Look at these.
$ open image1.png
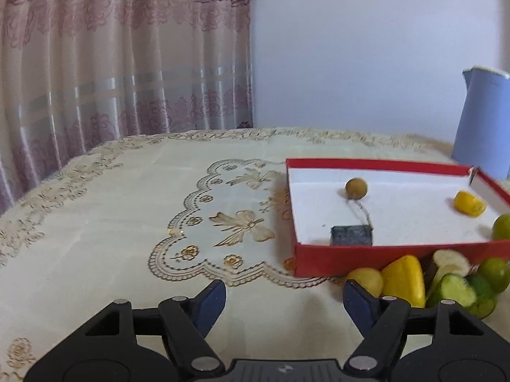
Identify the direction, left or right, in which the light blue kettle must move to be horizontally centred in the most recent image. left
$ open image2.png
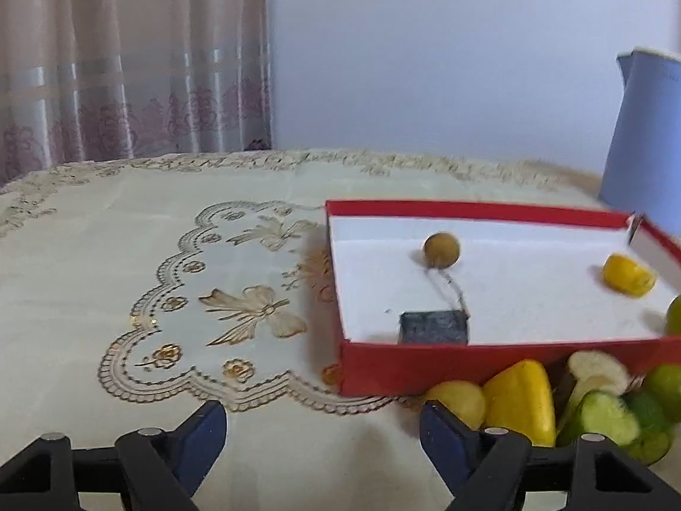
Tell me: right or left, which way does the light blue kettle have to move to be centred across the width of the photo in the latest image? left
